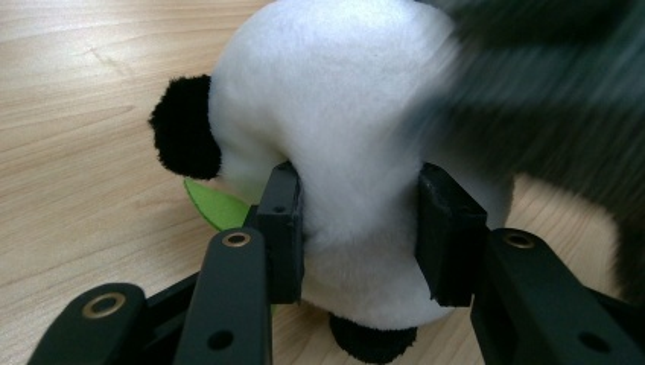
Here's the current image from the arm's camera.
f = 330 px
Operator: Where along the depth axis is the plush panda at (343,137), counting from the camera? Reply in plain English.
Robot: The image puts the plush panda at (343,137) at a depth of 91 mm.
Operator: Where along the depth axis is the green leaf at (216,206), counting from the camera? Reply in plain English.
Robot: The image puts the green leaf at (216,206) at a depth of 140 mm.
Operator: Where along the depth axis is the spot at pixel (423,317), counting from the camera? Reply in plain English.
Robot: The image puts the spot at pixel (423,317) at a depth of 118 mm.
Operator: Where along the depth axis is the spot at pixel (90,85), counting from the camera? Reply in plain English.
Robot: The image puts the spot at pixel (90,85) at a depth of 181 mm.
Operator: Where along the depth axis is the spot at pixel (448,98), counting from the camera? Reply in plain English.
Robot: The image puts the spot at pixel (448,98) at a depth of 97 mm.
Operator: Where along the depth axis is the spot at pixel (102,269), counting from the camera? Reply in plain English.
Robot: The image puts the spot at pixel (102,269) at a depth of 135 mm.
